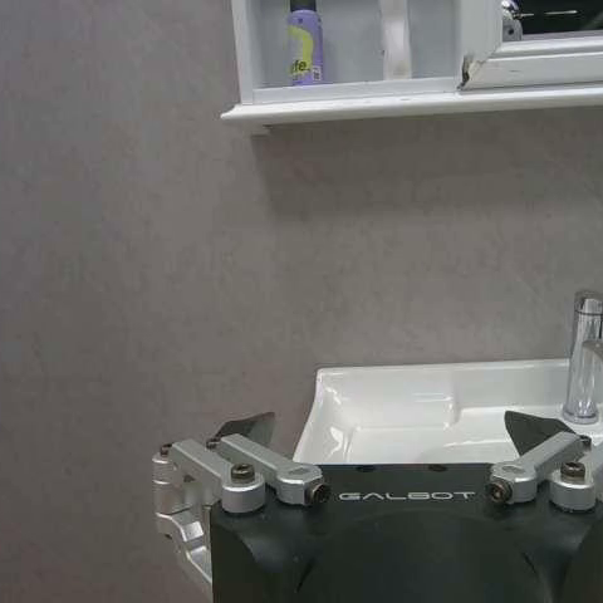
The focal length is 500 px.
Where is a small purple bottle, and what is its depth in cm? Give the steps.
Pixel: (305, 38)
Endpoints: (289, 43), (321, 41)
Size in the image = sqrt((321 - 289)**2 + (43 - 41)**2) = 32 px
Real size ~ 4.1 cm
Depth = focal length * real size / size in the image = 500 * 4.1 / 32 = 64.1 cm
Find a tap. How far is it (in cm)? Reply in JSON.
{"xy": [591, 352], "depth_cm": 67.4}
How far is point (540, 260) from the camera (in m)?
0.735
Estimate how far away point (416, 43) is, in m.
0.677
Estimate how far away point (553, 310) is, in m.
0.752
